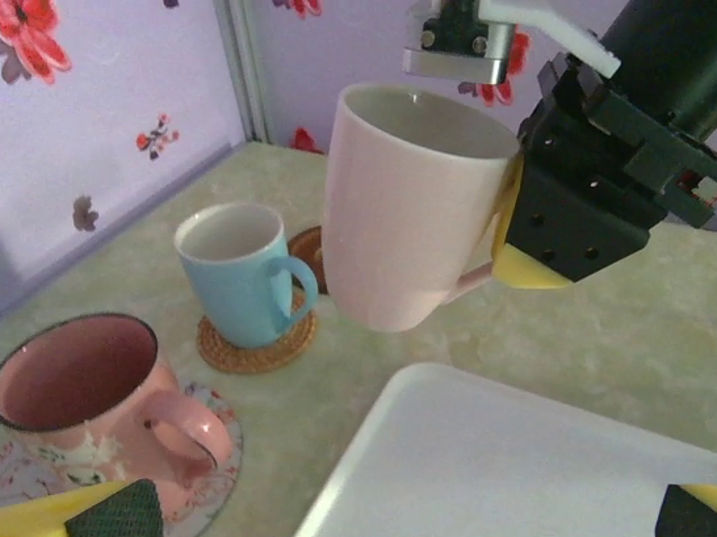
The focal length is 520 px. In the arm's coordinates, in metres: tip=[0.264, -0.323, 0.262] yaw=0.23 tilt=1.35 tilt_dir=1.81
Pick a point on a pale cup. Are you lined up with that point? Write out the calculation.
Pale cup: pixel (401, 212)
Where the gripper would land, going straight down: below the picture
Offset right in the picture ≈ -0.004 m
Offset up in the picture ≈ 0.132 m
Picture right, in the arm's axes = (cos(yaw), sin(yaw)) = (cos(0.23), sin(0.23)) = (0.974, 0.228)
Picture up, in the arm's axes = (-sin(yaw), cos(yaw)) = (-0.228, 0.974)
Move = offset right × picture right + offset up × picture up = -0.004 × (0.974, 0.228) + 0.132 × (-0.228, 0.974) = (-0.034, 0.128) m
New position = tip + move = (0.264, -0.323) + (-0.034, 0.128) = (0.230, -0.195) m
Length of the move = √((-0.034)² + 0.128²) = 0.132 m
Lined up (within 0.02 m)? 0.132 ≥ 0.02, so no
